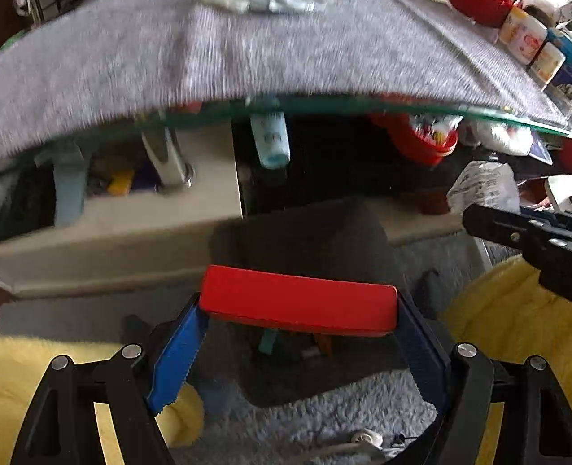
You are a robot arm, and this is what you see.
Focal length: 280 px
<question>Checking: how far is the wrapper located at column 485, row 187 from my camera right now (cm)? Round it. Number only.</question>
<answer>12</answer>
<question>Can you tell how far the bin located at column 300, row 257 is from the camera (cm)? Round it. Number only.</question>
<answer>28</answer>
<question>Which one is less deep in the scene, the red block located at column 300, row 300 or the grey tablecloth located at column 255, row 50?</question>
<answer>red block</answer>
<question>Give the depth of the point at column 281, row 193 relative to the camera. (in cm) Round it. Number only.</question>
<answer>33</answer>
